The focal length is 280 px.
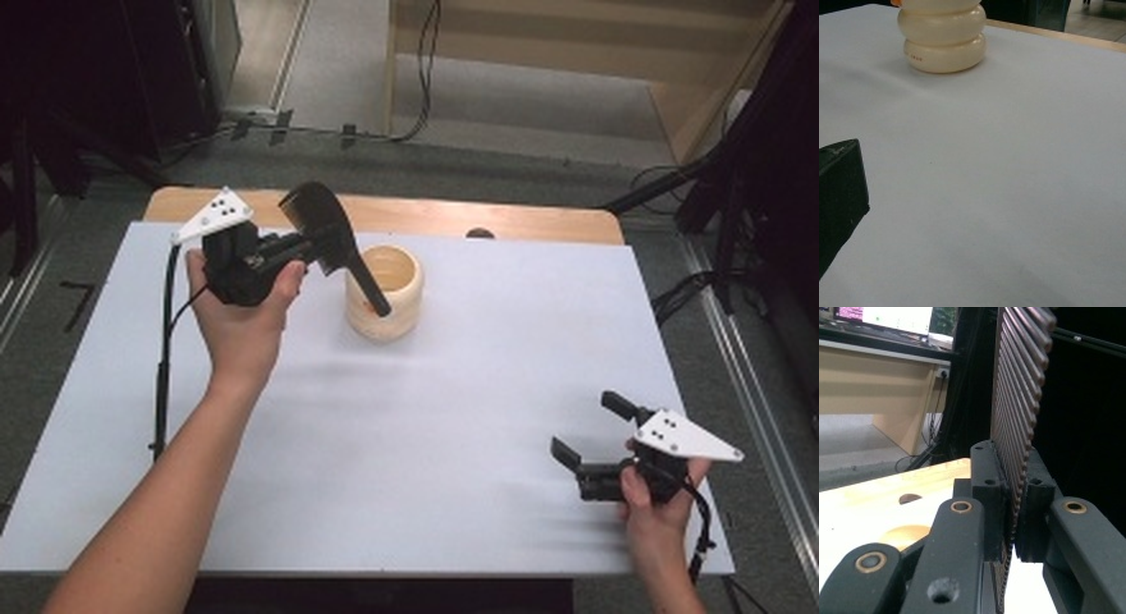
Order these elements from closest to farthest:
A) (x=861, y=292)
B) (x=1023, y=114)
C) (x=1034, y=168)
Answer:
(x=861, y=292)
(x=1034, y=168)
(x=1023, y=114)

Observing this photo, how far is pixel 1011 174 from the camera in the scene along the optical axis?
195mm

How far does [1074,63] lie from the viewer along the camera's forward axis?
34.1 cm

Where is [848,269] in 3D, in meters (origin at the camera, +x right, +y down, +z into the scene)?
(-0.065, 0.061, 0.148)

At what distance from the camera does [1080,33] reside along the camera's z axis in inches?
103.57

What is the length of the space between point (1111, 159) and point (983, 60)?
0.22 meters

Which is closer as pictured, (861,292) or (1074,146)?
(861,292)

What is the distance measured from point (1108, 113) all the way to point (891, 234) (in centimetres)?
21.0

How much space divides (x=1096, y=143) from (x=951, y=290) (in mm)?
154

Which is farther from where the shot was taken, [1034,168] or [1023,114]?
[1023,114]

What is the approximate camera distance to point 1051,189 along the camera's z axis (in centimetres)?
18.2

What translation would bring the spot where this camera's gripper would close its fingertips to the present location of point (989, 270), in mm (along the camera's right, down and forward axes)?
(-4, 54, 30)

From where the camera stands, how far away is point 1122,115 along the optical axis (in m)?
0.24

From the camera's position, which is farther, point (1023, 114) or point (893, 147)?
point (1023, 114)

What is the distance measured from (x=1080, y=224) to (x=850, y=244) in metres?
0.13

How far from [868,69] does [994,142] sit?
0.724ft

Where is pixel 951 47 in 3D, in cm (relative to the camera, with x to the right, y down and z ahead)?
(-2.3, -11.8, 31.1)

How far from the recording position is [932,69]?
1.068 feet

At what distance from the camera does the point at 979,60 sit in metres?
0.34

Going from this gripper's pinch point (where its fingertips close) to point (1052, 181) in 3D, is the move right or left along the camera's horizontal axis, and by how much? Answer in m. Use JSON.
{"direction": "right", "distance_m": 0.041}

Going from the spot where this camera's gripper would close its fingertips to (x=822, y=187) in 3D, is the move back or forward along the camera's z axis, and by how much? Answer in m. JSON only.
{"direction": "back", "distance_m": 0.042}

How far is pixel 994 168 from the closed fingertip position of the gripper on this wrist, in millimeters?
90

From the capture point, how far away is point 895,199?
7.22 inches

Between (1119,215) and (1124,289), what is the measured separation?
0.05 m

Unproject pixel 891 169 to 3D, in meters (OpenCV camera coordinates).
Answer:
(-0.059, 0.012, 0.207)

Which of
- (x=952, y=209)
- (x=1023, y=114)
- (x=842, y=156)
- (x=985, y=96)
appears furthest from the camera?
(x=985, y=96)

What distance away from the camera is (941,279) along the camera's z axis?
5.52 inches
